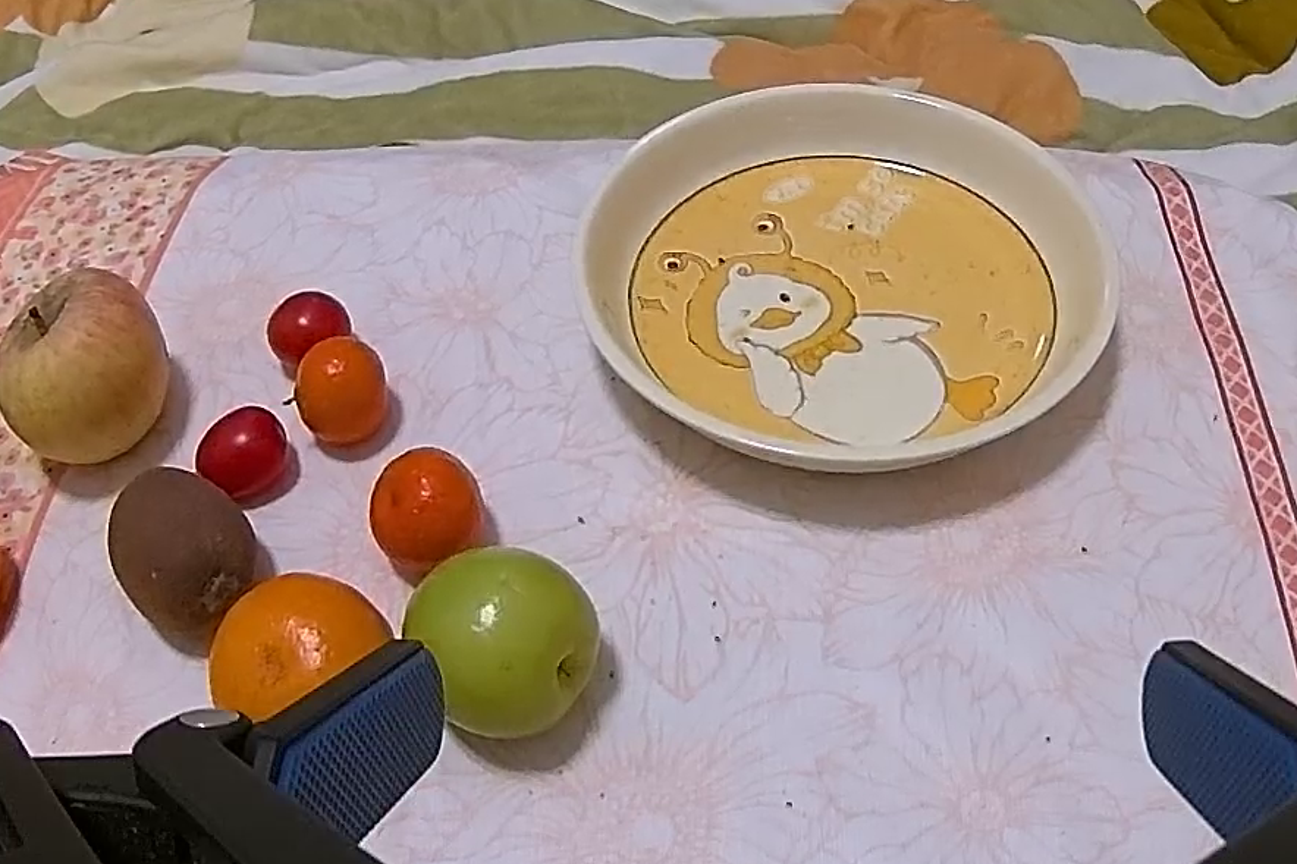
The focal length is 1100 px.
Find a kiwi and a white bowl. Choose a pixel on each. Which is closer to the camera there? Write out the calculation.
Kiwi: pixel (178, 539), depth ≈ 30.5 cm
White bowl: pixel (944, 327), depth ≈ 40.4 cm
Comparison: 30.5 < 40.4
Closer: kiwi
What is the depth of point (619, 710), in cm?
31.1
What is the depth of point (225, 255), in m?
0.44
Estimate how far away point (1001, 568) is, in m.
0.34
